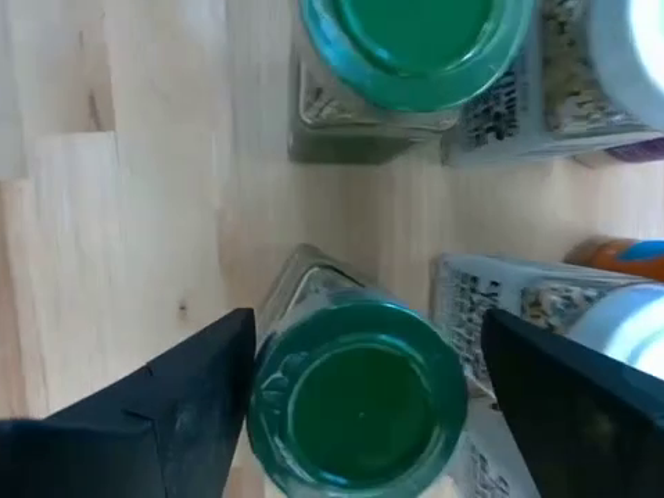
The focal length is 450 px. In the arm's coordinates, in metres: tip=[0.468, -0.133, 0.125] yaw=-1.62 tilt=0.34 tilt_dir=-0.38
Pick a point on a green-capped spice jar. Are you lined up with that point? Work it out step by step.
Green-capped spice jar: at (359, 401)
Where the gripper would land: (372, 325)
Error right in the picture ≈ -0.008 m
Error up in the picture ≈ -0.008 m
Picture right, in the arm's axes = (cos(yaw), sin(yaw)) = (cos(-1.62), sin(-1.62)) = (-0.049, -0.999)
Picture up, in the arm's axes = (-sin(yaw), cos(yaw)) = (0.999, -0.049)
Move = error right × picture right + error up × picture up = -0.008 × (-0.049, -0.999) + (-0.008) × (0.999, -0.049) = (-0.008, 0.008) m
New position = tip + move = (0.468, -0.133) + (-0.008, 0.008) = (0.460, -0.125) m
Length of the move = √((-0.008)² + 0.008²) = 0.011 m
Lined up (within 0.02 m)? 0.011 < 0.02, so yes
